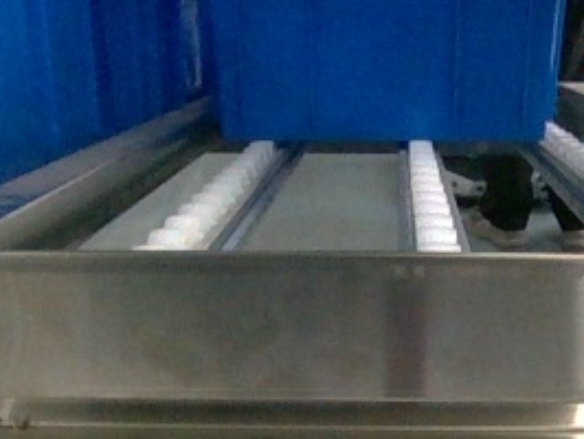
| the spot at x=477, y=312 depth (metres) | 0.36 |
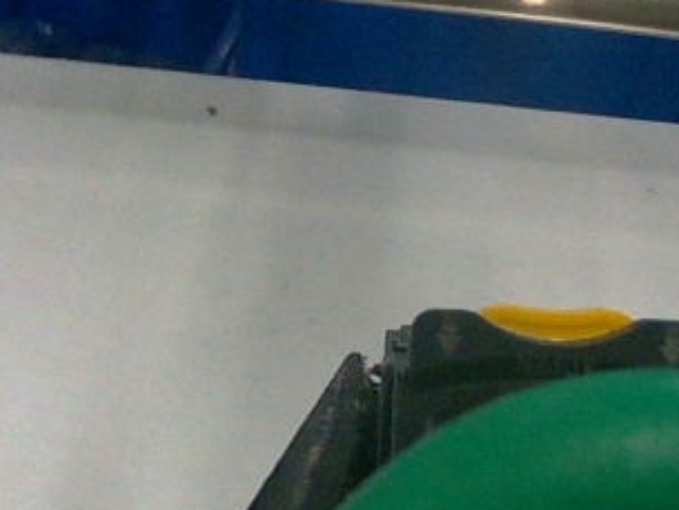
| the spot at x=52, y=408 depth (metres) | 0.32 |
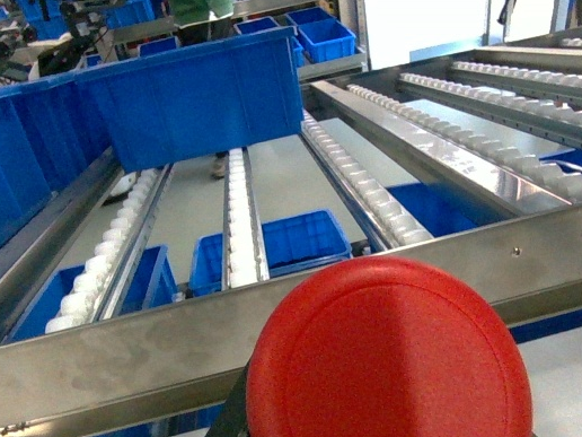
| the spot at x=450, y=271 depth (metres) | 0.32 |
